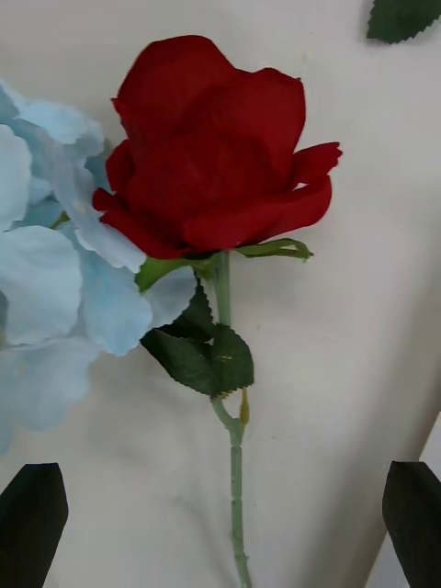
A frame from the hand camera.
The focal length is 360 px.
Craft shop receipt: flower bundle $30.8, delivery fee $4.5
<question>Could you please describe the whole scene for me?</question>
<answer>An artificial-looking red rose with a green stem and dark green leaves lies on a pale surface, next to a cluster of light blue petals on the left. Part of another dark leaf shows at the top right, and a pale object is partly visible at the lower right. Two dark gripper fingers reach in from the bottom corners.</answer>
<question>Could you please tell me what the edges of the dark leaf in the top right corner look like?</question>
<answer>Jagged, with small teeth</answer>
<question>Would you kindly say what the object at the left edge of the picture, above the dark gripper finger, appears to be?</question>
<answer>A pale blue artificial flower</answer>
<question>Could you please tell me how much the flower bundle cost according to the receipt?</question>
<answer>$30.8</answer>
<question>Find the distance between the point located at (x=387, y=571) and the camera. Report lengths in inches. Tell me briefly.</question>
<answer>Looks like 7.6 inches.</answer>
